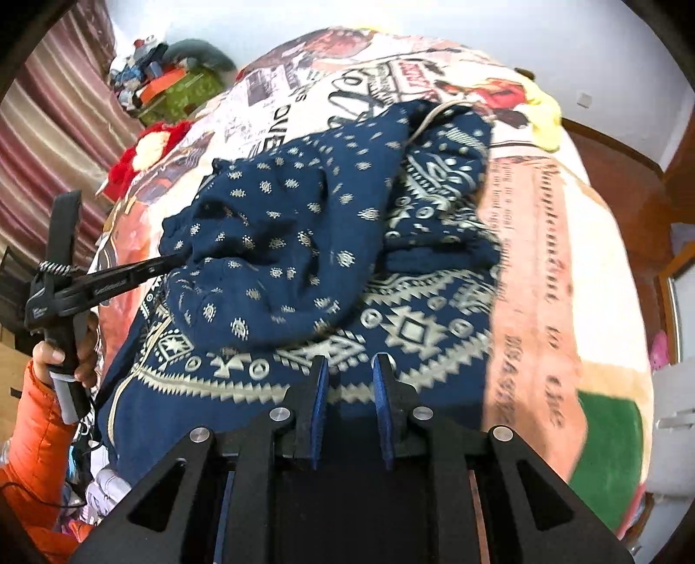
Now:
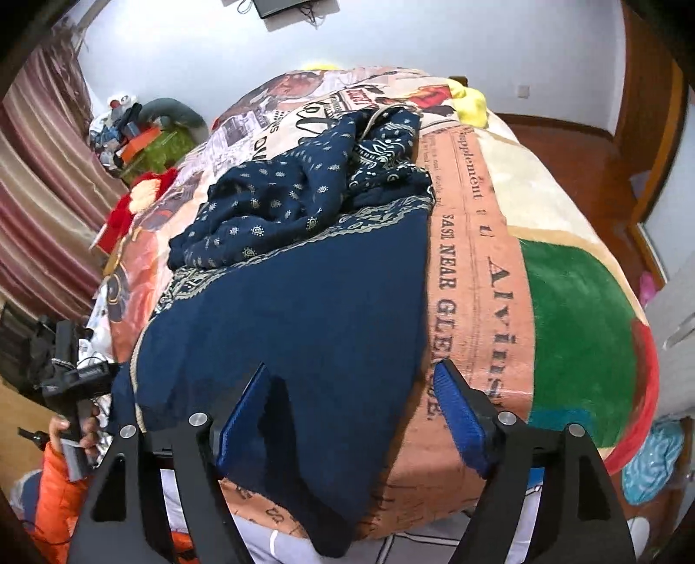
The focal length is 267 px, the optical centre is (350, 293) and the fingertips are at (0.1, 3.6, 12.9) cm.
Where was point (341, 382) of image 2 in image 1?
out of view
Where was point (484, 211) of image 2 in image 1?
[556, 331]
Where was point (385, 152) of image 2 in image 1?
[444, 185]
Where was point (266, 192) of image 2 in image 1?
[265, 226]
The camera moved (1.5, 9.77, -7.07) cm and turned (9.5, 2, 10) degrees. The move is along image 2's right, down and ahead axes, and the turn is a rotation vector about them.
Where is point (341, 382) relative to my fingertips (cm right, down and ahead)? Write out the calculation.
In image 1: out of view, so can't triangulate
Estimated depth ≈ 11.3 cm
Right of the camera = (x - centre x) × depth / focal length = (341 - 350) × 11.3 / 267 = -0.4 cm
Down from the camera = (y - centre y) × depth / focal length = (382 - 293) × 11.3 / 267 = 3.8 cm
From the fingertips = (right, down, depth) - fingertips = (-0.4, 3.8, 11.3) - (0.1, 3.6, 12.9) = (-0.5, 0.2, -1.6) cm
Between the fingers? yes
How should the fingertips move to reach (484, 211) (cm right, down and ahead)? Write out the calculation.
In image 1: (556, 331)
Lens distortion: too large to triangulate
Estimated depth ≈ 21.0 cm
Right of the camera ≈ 12.1 cm
Down from the camera ≈ -7.4 cm
From the fingertips = (right, down, depth) - fingertips = (12.1, -7.4, 21.0) - (0.1, 3.6, 12.9) = (12.0, -11.0, 8.1) cm
Between the fingers? no
